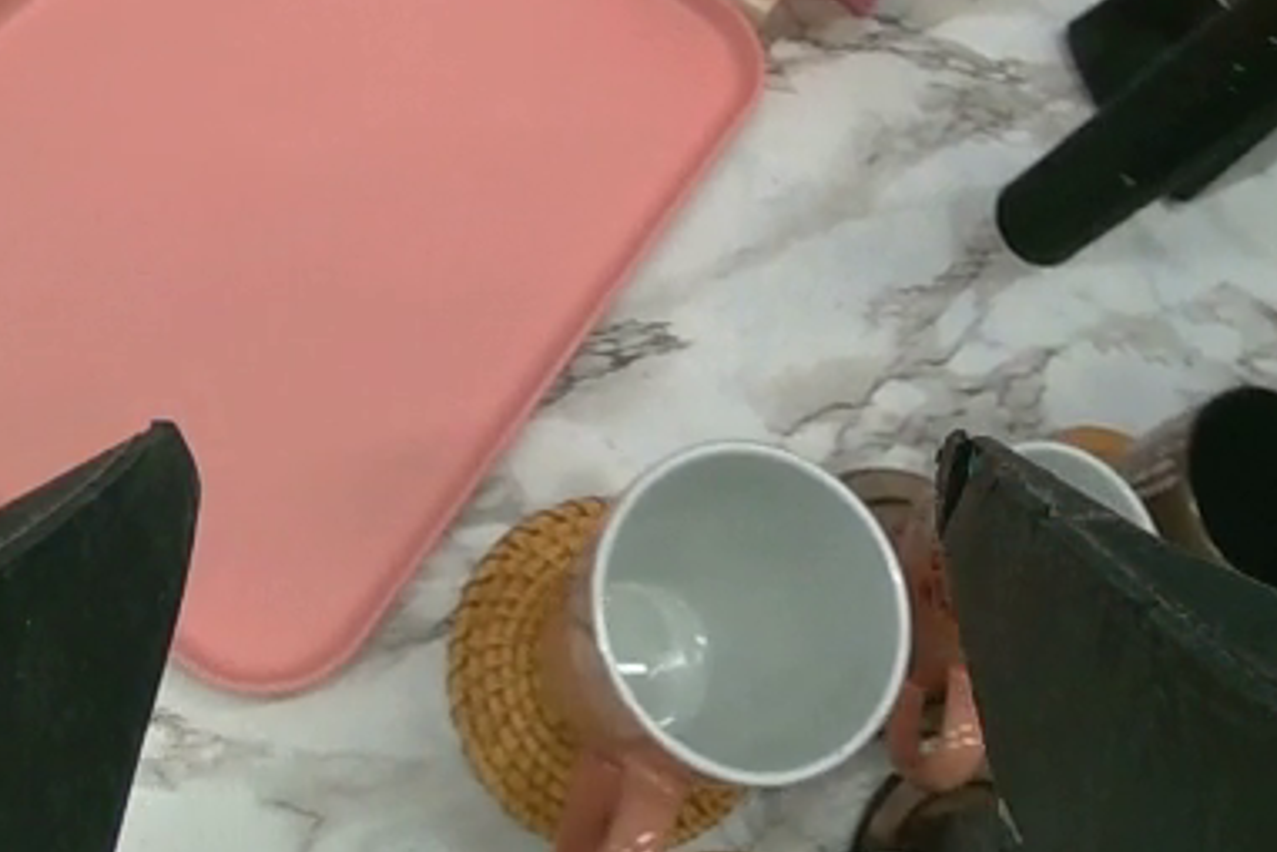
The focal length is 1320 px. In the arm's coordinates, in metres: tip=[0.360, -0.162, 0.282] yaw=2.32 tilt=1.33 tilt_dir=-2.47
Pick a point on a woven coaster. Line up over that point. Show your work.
Woven coaster: at (517, 742)
Where the gripper would land: (316, 747)
Error right in the picture ≈ 0.058 m
Error up in the picture ≈ 0.002 m
Picture right, in the arm's axes = (cos(yaw), sin(yaw)) = (cos(2.32), sin(2.32)) = (-0.681, 0.732)
Picture up, in the arm's axes = (-sin(yaw), cos(yaw)) = (-0.732, -0.681)
Move = error right × picture right + error up × picture up = 0.058 × (-0.681, 0.732) + 0.002 × (-0.732, -0.681) = (-0.041, 0.041) m
New position = tip + move = (0.360, -0.162) + (-0.041, 0.041) = (0.319, -0.121) m
Distance to move = √((-0.041)² + 0.041²) = 0.058 m
Lined up to begin with (within 0.02 m)? 0.058 ≥ 0.02, so no
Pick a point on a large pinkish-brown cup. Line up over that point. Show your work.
Large pinkish-brown cup: at (725, 642)
Where the gripper would land: (316, 747)
Error right in the picture ≈ 0.114 m
Error up in the picture ≈ 0.030 m
Picture right, in the arm's axes = (cos(yaw), sin(yaw)) = (cos(2.32), sin(2.32)) = (-0.681, 0.732)
Picture up, in the arm's axes = (-sin(yaw), cos(yaw)) = (-0.732, -0.681)
Move = error right × picture right + error up × picture up = 0.114 × (-0.681, 0.732) + 0.030 × (-0.732, -0.681) = (-0.100, 0.063) m
New position = tip + move = (0.360, -0.162) + (-0.100, 0.063) = (0.260, -0.099) m
Distance to move = √((-0.100)² + 0.063²) = 0.118 m
Lined up to begin with (within 0.02 m)? 0.118 ≥ 0.02, so no
